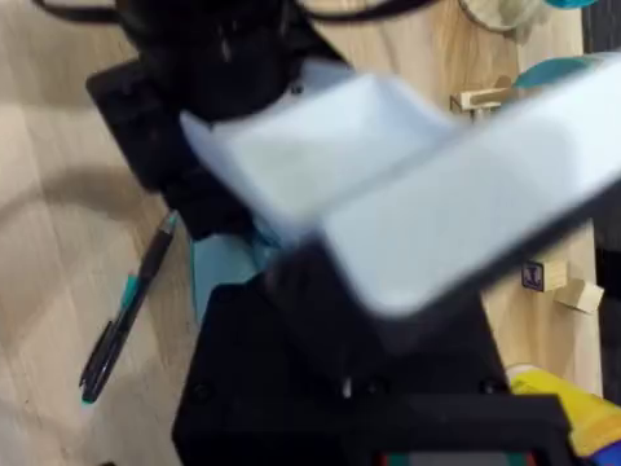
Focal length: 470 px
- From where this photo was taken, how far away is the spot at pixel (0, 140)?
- 12.1 in
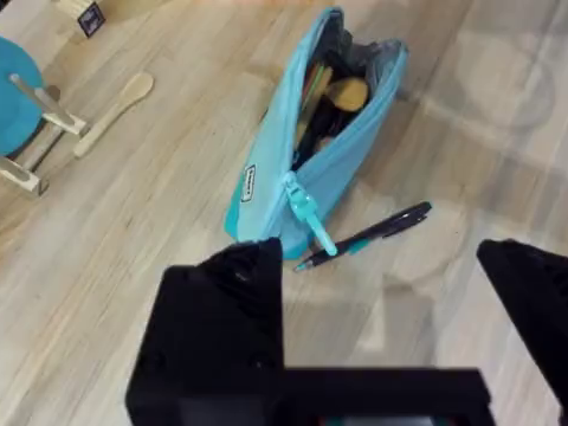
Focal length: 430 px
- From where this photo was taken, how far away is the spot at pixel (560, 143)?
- 17.5 in
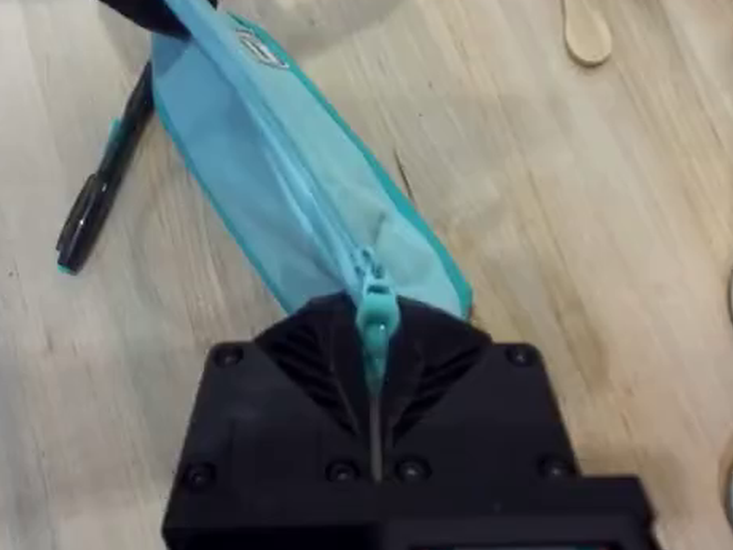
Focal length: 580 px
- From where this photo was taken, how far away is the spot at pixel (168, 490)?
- 11.7 in
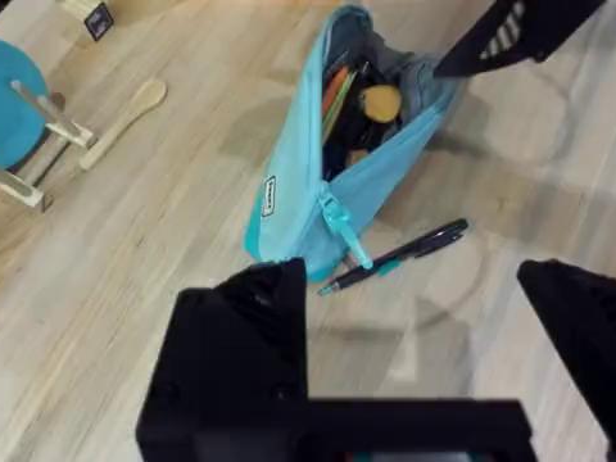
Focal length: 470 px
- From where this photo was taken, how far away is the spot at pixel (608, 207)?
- 16.9 in
